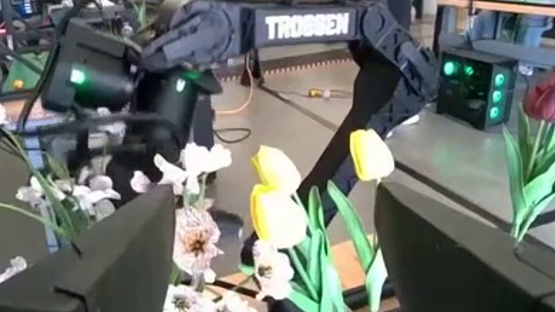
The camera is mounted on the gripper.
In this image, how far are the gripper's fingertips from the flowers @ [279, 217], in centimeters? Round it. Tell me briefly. Looks like 20 centimetres.
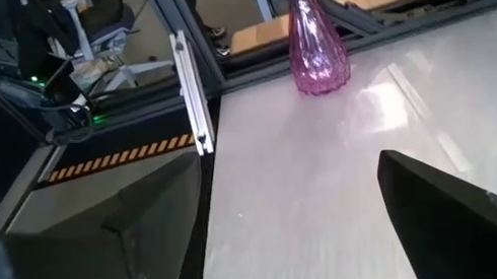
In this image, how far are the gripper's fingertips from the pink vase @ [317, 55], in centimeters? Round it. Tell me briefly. Looks like 27 centimetres.
